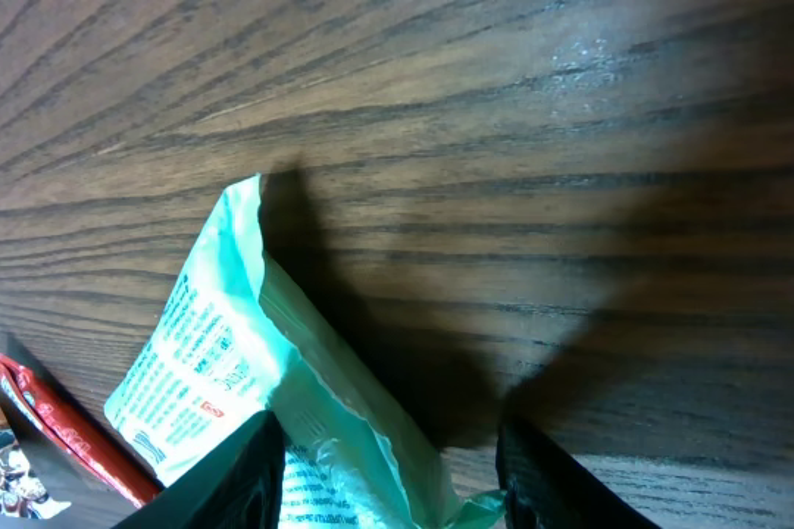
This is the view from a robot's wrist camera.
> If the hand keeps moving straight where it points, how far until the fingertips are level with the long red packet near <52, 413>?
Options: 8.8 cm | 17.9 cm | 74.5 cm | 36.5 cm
8.8 cm
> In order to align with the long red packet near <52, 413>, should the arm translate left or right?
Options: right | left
left
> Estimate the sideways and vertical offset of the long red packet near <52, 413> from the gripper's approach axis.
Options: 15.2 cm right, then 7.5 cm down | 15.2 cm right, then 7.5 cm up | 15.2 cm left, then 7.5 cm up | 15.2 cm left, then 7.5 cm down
15.2 cm left, then 7.5 cm down
